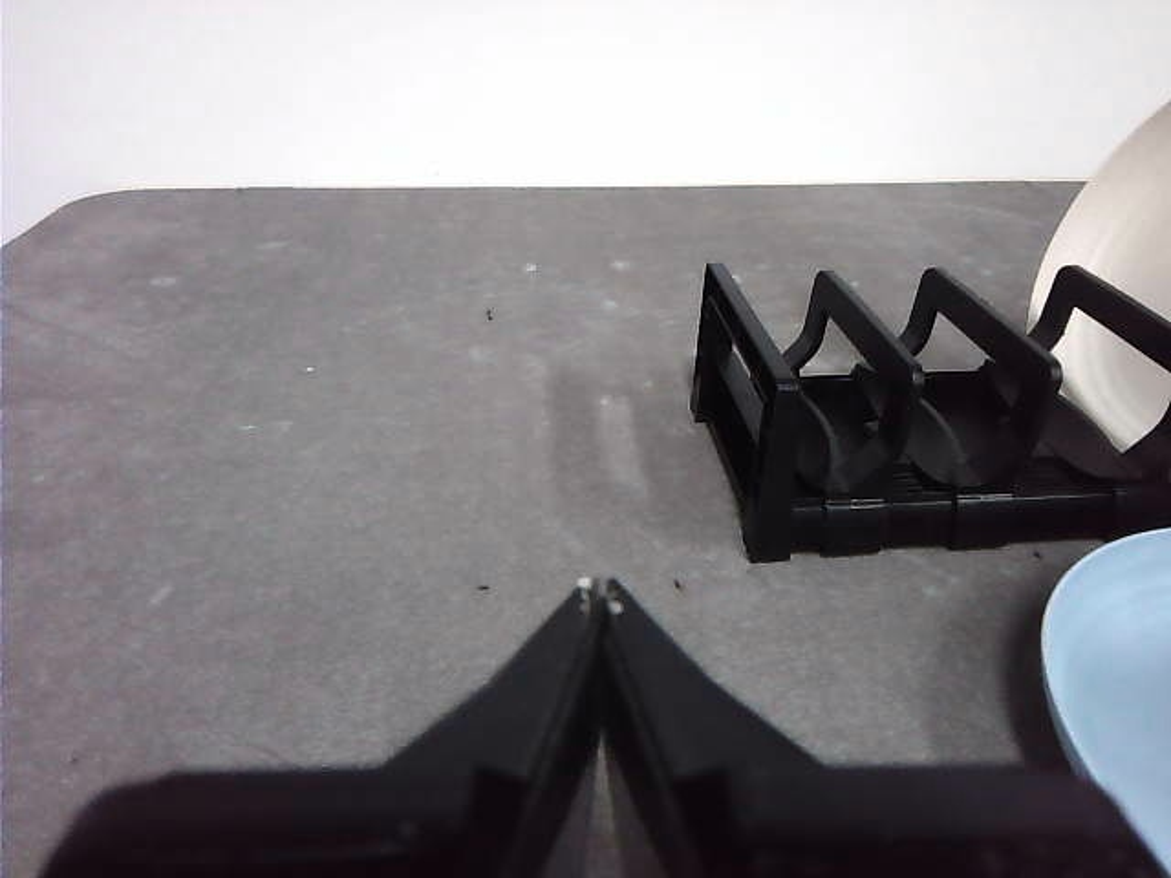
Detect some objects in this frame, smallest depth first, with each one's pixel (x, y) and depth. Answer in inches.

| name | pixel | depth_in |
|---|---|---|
| light blue plate | [1106, 630] | 11.2 |
| black dish rack | [837, 441] | 13.8 |
| white plate | [1118, 225] | 16.3 |

